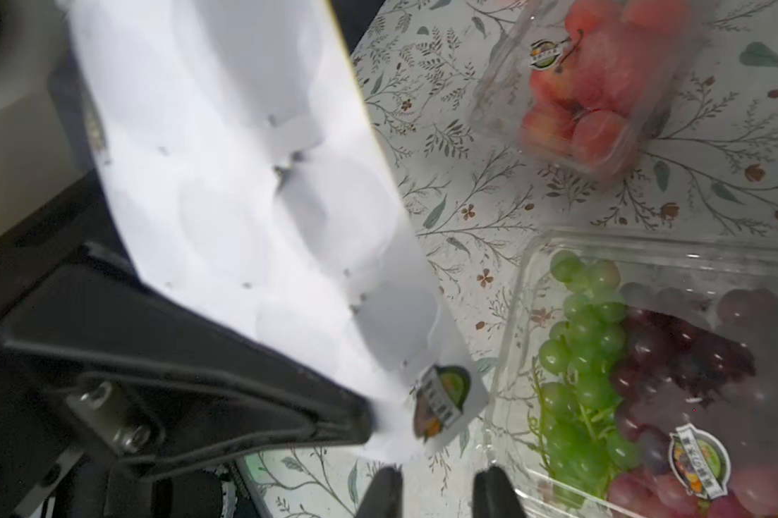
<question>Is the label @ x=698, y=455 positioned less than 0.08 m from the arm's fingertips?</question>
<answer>no</answer>
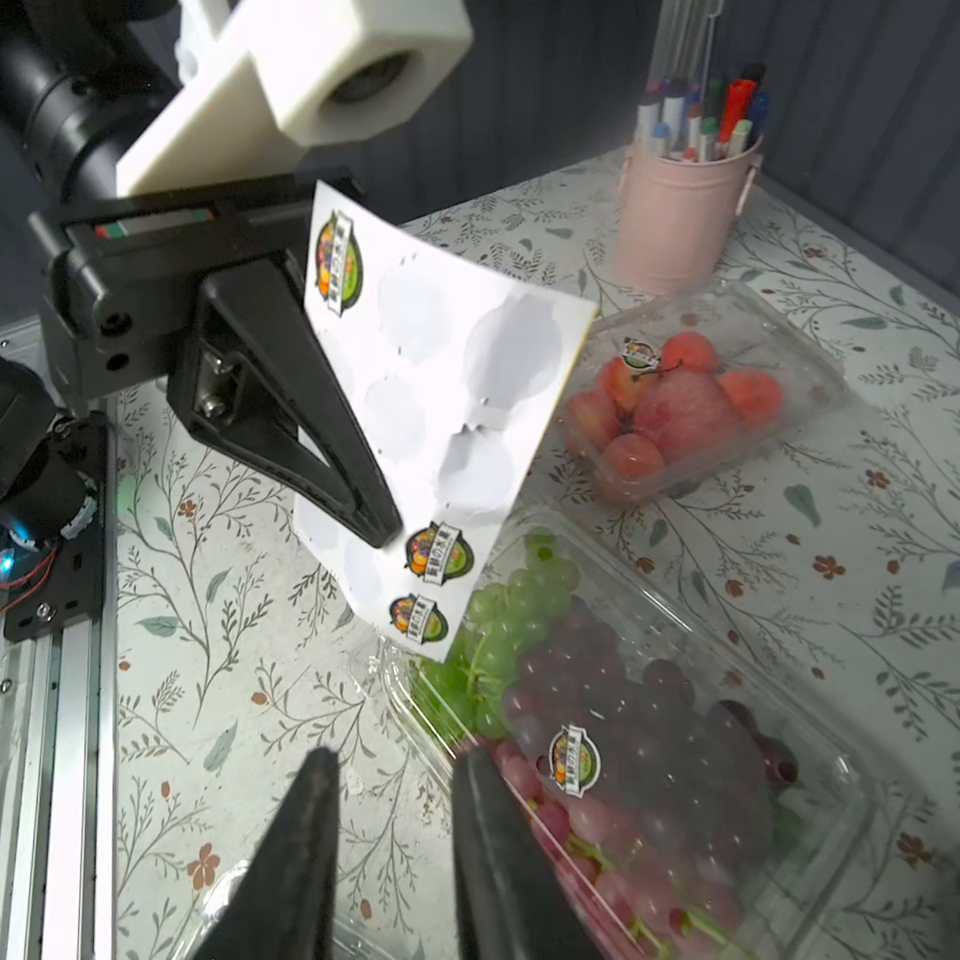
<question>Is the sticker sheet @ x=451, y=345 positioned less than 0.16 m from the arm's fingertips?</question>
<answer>yes</answer>
